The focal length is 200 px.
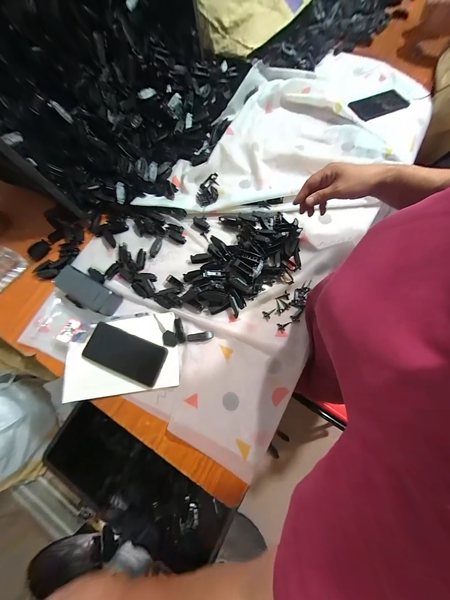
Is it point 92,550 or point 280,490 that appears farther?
point 280,490

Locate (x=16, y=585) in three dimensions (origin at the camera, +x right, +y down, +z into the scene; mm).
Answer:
(-881, 1206, 825)

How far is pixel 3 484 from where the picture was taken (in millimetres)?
690

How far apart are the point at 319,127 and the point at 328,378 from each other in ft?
2.059

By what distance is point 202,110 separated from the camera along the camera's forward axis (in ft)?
1.758

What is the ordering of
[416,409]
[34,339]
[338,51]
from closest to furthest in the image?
[416,409] < [34,339] < [338,51]

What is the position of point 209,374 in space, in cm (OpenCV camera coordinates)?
(-3.1, 15.0, 39.3)

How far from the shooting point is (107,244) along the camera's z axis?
481 millimetres

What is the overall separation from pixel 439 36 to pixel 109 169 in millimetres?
997

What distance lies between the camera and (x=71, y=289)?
411 millimetres

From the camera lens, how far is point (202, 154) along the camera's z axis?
1.733 feet

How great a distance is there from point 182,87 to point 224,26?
249 mm

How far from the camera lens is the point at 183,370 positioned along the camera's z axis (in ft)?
1.292

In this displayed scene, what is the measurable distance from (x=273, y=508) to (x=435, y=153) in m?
1.237

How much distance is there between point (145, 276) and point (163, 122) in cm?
41.9

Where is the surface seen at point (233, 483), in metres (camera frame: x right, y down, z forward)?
(0.015, 0.314, 0.334)

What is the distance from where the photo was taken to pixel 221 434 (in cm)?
36.0

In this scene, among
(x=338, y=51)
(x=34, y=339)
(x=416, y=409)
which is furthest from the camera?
(x=338, y=51)

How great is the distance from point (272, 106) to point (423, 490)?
78.5 cm

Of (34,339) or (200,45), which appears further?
(200,45)

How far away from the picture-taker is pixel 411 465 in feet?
0.450

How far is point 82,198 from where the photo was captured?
18.41 inches

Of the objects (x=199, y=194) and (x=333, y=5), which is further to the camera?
(x=333, y=5)
